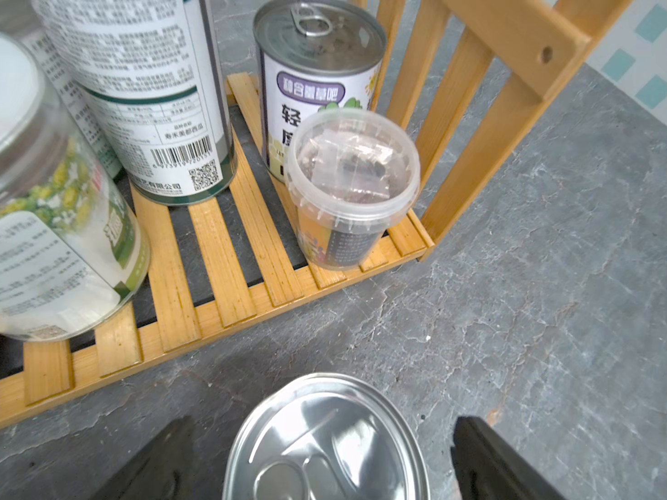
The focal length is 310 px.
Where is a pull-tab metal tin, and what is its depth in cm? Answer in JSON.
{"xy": [326, 481], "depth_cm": 11.2}
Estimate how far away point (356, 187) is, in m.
0.148
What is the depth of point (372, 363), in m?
0.193
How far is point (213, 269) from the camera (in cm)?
18.8
